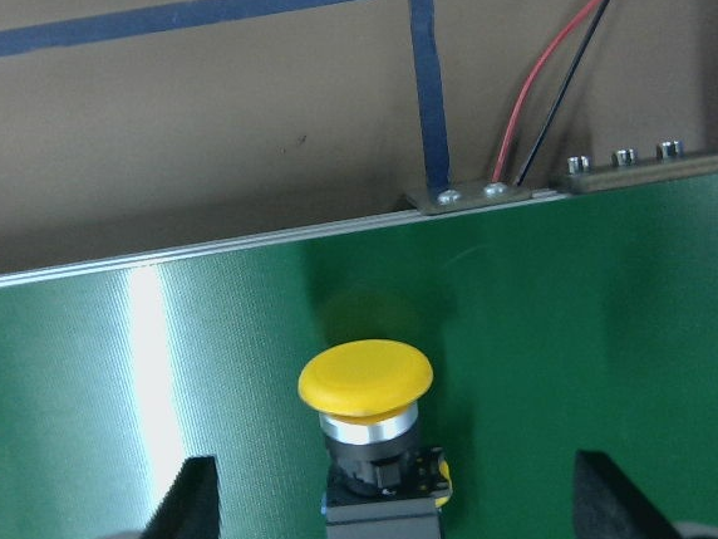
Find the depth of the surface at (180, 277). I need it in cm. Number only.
18.6
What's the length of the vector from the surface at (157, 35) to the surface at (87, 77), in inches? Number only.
1.4
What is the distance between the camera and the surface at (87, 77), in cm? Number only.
24.1
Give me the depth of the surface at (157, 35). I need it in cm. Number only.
23.8
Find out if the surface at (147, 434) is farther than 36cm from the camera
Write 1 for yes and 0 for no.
0
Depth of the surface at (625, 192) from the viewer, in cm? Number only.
17.8
